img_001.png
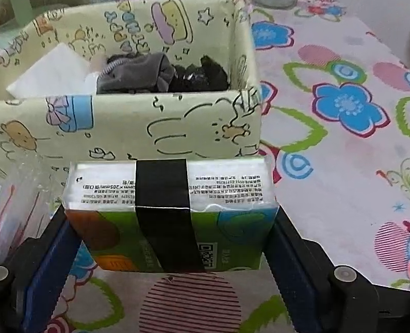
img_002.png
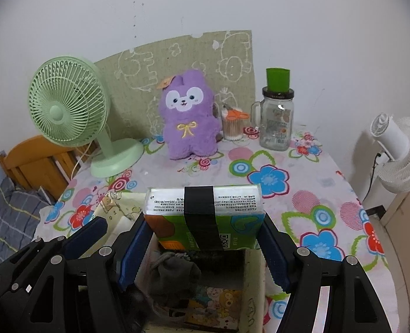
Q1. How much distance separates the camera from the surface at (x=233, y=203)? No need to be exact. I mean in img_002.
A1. ~99 mm

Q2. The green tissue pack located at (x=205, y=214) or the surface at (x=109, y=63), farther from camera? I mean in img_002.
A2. the surface at (x=109, y=63)

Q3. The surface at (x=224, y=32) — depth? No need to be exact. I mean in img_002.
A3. ~364 mm

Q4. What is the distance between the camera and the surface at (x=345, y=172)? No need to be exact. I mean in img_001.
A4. ~232 mm

